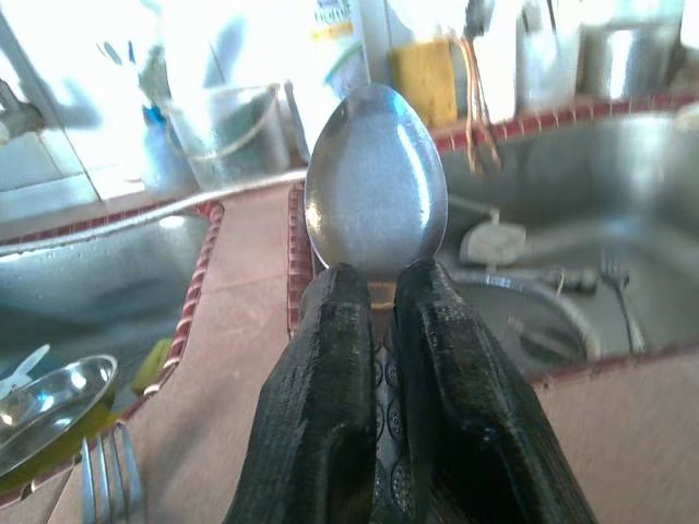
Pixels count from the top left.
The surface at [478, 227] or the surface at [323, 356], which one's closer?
surface at [323, 356]
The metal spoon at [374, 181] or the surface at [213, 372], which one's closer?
metal spoon at [374, 181]
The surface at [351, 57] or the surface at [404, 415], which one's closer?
surface at [404, 415]
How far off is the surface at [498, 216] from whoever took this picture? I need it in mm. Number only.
490
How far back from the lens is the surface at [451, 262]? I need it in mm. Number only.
498
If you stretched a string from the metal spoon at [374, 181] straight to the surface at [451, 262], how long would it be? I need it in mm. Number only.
399
